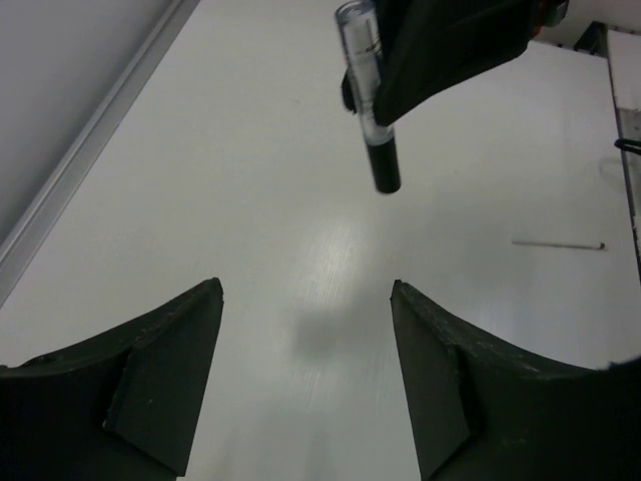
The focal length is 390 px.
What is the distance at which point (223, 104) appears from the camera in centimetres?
55.3

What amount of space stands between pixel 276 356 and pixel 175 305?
1.001 ft

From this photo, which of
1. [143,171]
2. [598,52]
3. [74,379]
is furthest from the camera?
[598,52]

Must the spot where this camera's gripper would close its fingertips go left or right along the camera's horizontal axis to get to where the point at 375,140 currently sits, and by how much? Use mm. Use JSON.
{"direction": "right", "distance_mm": 28}

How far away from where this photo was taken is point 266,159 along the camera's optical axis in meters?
0.515

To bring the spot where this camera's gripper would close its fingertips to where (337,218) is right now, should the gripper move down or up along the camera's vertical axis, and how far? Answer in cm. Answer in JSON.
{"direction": "up", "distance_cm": 4.6}

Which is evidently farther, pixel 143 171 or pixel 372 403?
pixel 143 171

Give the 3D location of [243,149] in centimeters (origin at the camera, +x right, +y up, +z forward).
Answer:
(-10.6, 12.1, 52.0)

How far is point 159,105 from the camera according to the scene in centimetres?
54.2

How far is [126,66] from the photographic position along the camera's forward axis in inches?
22.91

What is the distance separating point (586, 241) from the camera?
1.641 feet

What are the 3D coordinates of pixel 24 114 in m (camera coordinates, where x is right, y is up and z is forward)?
(-0.349, 0.147, 0.452)

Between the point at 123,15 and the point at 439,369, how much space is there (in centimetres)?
68.2

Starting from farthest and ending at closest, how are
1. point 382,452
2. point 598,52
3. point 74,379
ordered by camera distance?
point 598,52, point 382,452, point 74,379

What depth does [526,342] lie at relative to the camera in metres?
0.433

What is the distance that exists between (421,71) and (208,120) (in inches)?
17.20

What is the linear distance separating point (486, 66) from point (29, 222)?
0.514 meters

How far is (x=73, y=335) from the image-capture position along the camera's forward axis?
15.64 inches

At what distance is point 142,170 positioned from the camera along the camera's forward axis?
19.38 inches

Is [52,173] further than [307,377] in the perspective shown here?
Yes

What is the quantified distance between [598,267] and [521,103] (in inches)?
10.86

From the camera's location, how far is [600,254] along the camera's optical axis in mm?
492

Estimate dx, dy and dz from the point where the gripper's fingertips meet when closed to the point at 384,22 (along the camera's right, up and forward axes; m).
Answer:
(0.031, 0.109, 0.012)

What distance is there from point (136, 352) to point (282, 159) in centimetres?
45.2

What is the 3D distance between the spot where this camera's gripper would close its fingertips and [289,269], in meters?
0.302

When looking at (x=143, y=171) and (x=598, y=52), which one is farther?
(x=598, y=52)

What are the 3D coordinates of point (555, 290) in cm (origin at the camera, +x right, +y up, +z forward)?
(27.6, -5.8, 46.5)
